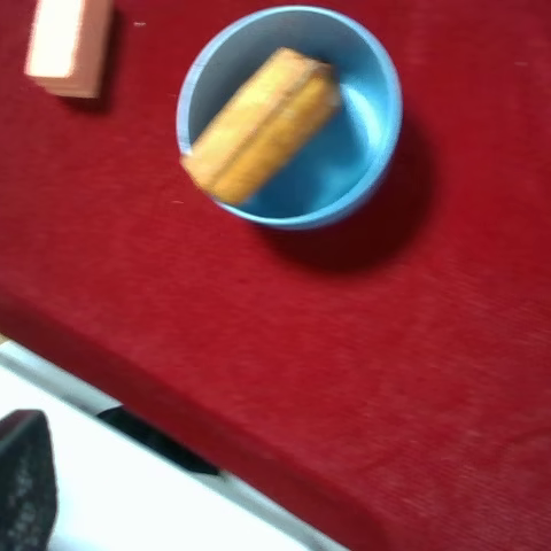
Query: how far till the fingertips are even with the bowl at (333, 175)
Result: 29.9 cm.
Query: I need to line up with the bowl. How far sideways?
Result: Right 2.1 cm.
